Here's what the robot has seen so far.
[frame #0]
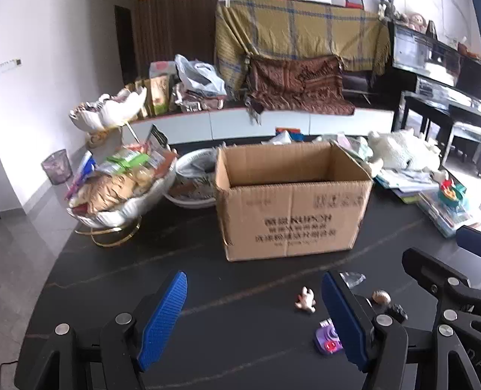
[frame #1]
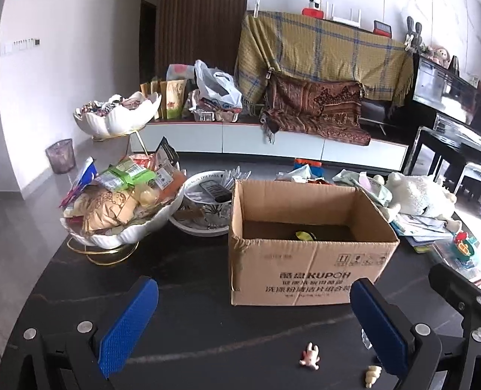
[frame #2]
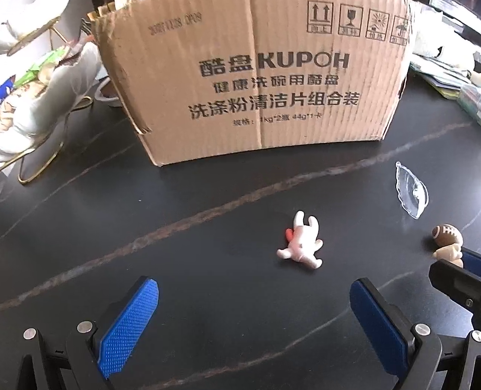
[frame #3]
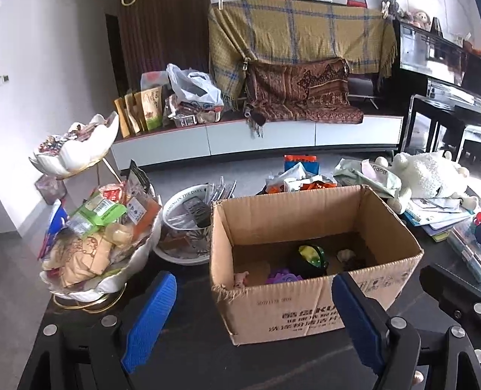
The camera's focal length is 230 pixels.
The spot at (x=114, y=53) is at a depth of 2748 mm.
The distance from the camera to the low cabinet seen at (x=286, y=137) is 1345 mm.
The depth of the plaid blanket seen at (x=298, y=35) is 1170 mm.
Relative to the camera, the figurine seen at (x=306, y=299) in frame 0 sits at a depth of 308 mm.
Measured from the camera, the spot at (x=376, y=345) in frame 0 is 57 mm away.
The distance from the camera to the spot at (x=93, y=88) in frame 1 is 2195 mm.
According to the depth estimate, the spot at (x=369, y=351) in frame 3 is 59 mm from the camera.
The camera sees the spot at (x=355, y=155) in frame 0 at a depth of 508 mm.
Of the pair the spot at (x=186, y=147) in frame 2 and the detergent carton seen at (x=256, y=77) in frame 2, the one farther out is the spot at (x=186, y=147) in frame 2.
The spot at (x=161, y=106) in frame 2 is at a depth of 160 mm.
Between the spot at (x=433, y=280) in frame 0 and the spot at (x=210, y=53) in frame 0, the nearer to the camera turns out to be the spot at (x=433, y=280) in frame 0.
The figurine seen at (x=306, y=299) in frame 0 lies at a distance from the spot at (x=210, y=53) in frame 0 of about 1731 mm.
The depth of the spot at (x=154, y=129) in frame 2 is 176 mm.
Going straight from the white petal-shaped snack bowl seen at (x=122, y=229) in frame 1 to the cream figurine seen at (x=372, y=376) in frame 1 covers 447 mm.
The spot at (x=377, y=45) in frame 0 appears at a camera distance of 1224 mm.
